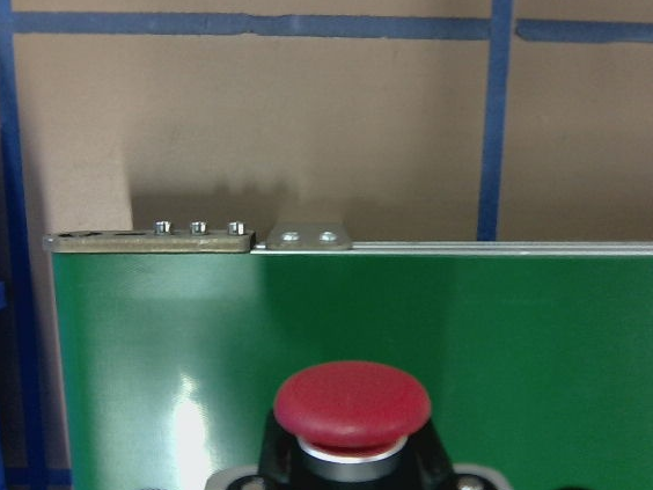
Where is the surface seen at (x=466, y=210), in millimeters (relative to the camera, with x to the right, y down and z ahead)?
(70, -18, 273)

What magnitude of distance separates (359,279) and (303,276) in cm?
2.2

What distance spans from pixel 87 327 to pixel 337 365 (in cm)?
11.0

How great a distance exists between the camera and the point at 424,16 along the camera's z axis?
0.258 meters

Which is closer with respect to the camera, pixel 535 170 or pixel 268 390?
pixel 268 390

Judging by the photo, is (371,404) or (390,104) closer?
(371,404)

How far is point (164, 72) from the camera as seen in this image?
259 millimetres

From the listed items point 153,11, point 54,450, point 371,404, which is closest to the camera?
point 371,404

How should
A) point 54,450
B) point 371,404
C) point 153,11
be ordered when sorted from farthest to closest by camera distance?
1. point 54,450
2. point 153,11
3. point 371,404

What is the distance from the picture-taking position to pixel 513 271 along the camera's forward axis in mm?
210

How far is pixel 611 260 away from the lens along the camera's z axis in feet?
0.688

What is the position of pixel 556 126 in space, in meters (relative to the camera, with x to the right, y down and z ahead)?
(0.113, -0.058, 0.267)

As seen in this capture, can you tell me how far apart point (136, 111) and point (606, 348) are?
23.6cm

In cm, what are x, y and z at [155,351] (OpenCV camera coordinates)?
(-6.8, 4.3, 21.3)

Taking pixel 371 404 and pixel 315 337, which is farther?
pixel 315 337

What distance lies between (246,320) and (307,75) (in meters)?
0.124

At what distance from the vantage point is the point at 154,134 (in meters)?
0.264

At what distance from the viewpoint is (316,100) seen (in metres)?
0.263

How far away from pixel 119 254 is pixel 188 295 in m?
0.030

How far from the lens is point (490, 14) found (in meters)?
0.258

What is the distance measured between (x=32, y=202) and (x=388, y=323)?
7.44 inches

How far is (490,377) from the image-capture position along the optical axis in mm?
218

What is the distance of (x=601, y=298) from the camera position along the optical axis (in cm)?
21.3
